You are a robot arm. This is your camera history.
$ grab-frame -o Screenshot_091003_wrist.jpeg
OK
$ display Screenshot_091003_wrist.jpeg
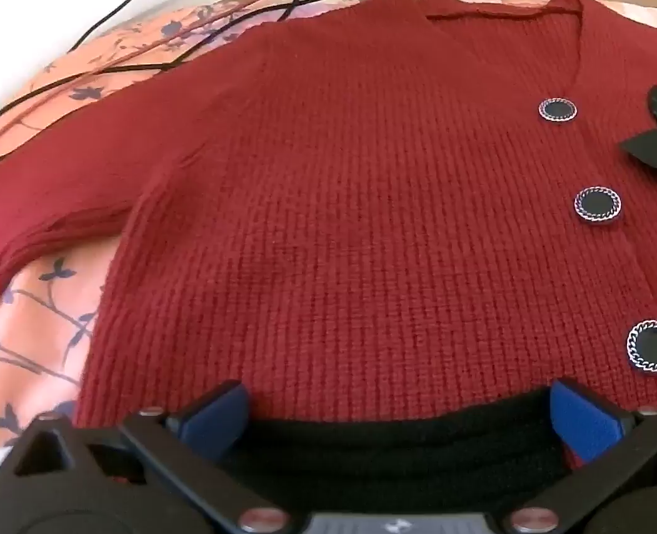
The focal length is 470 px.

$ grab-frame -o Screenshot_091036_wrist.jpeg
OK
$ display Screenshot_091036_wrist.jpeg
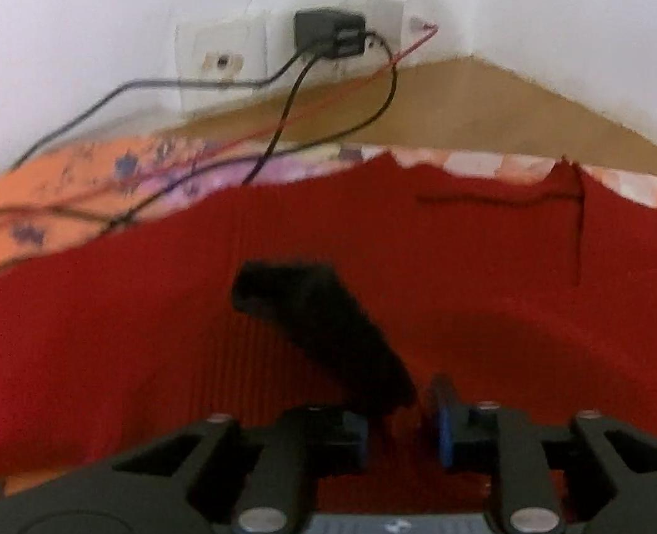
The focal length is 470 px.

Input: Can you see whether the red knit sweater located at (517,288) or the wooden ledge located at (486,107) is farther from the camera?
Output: the wooden ledge
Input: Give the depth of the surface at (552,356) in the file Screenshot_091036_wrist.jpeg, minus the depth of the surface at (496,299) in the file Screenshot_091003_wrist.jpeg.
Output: 32 mm
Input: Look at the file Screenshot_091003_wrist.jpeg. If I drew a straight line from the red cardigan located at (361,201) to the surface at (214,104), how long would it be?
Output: about 128 mm
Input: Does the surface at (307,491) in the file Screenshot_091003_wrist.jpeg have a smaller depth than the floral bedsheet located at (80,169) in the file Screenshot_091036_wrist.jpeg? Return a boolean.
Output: true
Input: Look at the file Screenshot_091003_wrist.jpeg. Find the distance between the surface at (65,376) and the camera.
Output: about 178 mm
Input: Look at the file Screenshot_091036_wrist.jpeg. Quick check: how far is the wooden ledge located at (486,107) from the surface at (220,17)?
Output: about 293 mm
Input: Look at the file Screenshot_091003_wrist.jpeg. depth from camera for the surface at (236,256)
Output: about 187 mm
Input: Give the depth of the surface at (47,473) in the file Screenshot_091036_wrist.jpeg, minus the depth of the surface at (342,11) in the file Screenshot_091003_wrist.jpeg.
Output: -154 mm
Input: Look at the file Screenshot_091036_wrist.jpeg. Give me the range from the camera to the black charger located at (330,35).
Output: about 378 mm
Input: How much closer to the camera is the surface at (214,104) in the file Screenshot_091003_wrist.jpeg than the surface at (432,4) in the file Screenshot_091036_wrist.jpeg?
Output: 250 mm
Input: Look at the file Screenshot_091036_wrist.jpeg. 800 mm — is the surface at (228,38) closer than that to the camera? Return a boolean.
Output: true
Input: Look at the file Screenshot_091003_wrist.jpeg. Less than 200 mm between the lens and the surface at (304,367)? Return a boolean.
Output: true
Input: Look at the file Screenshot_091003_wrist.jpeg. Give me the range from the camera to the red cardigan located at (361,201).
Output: about 196 mm
